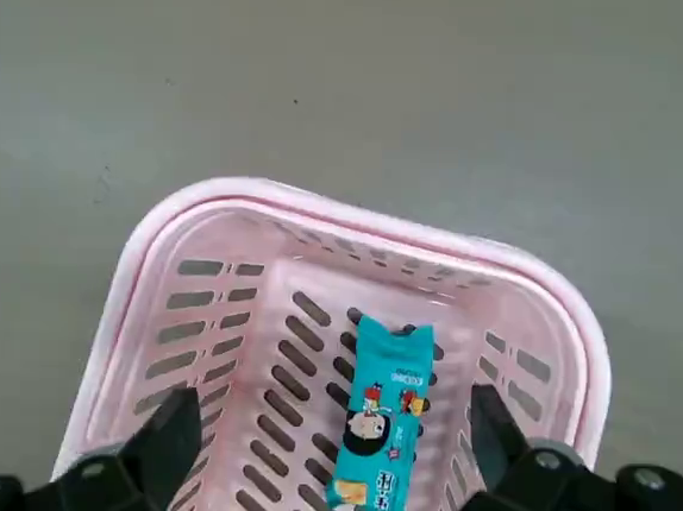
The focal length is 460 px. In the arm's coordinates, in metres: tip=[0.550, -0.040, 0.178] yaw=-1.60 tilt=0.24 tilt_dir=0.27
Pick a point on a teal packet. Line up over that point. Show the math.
Teal packet: pixel (387, 423)
Where the gripper would land: (368, 336)
Gap right in the image ≈ 0.013 m
Gap up in the image ≈ -0.053 m
Image right, in the arm's axes = (cos(yaw), sin(yaw)) = (cos(-1.60), sin(-1.60)) = (-0.029, -1.000)
Image up, in the arm's axes = (-sin(yaw), cos(yaw)) = (1.000, -0.029)
Move = gap right * image right + gap up * image up = 0.013 * (-0.029, -1.000) + (-0.053) * (1.000, -0.029) = (-0.053, -0.011) m
Goal = tip + move = (0.550, -0.040) + (-0.053, -0.011) = (0.497, -0.051) m
Length of the move = sqrt((-0.053)^2 + (-0.011)^2) = 0.054 m
Lined up to begin with (within 0.02 m)? 0.054 >= 0.02, so no
